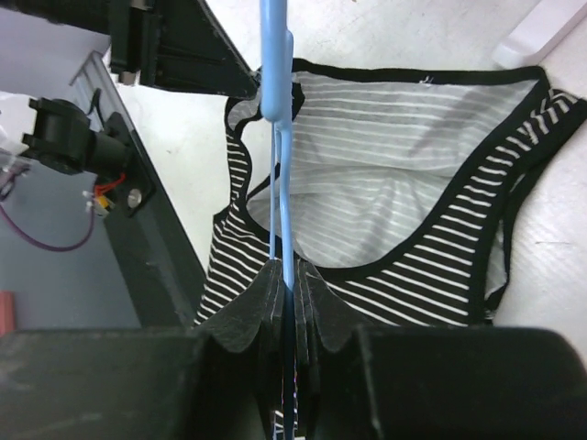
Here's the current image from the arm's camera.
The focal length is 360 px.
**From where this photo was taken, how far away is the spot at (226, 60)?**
Close to 263 millimeters.

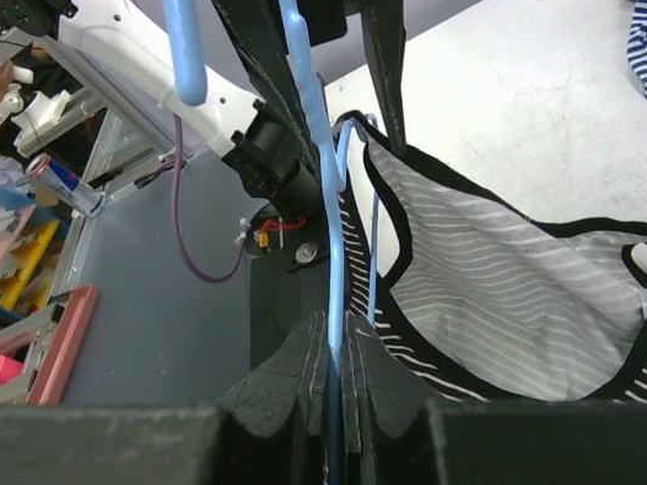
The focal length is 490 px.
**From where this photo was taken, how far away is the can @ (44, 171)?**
Close to 880 millimeters.

